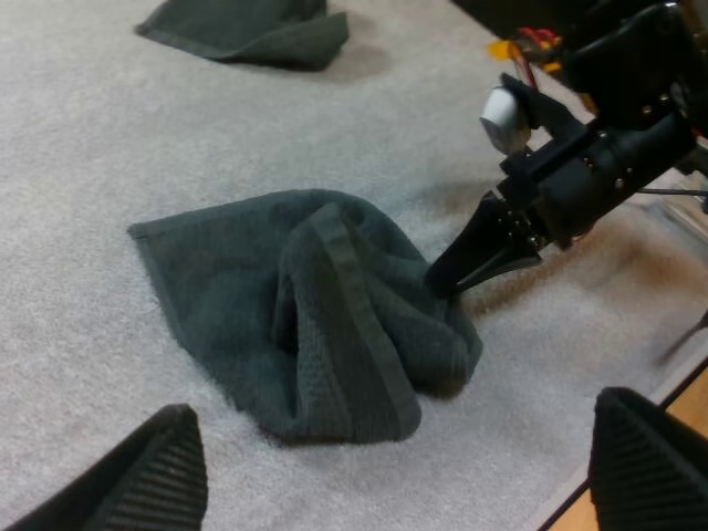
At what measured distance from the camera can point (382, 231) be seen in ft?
1.714

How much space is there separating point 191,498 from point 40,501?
1.018 ft

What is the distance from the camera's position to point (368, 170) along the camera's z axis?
0.579m

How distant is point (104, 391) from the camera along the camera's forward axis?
40.1 cm

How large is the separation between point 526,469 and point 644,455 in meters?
0.363

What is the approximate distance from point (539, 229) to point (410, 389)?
12.9cm

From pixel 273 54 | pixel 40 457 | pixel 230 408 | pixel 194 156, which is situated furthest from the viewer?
pixel 273 54

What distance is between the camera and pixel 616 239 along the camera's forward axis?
0.589 m

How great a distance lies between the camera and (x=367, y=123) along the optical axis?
2.042 ft

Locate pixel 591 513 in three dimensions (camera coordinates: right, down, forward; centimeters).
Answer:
(13.7, 14.5, 41.7)

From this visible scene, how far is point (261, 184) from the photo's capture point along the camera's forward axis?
54.2cm

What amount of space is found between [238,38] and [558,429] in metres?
0.458

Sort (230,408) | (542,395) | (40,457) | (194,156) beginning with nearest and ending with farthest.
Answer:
1. (40,457)
2. (230,408)
3. (542,395)
4. (194,156)

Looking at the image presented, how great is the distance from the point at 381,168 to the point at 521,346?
7.86 inches

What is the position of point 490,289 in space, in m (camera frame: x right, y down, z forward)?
(0.095, 0.009, 0.520)

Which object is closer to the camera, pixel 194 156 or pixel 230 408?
pixel 230 408

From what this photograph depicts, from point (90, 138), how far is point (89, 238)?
0.350 ft

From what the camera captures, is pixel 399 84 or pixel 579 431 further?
pixel 399 84

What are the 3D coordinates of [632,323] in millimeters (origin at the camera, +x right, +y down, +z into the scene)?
(206, 36, 529)

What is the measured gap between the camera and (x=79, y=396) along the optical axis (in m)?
0.396

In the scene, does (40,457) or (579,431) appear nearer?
(40,457)

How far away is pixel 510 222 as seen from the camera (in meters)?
0.422

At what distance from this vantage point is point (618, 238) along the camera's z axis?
1.938ft
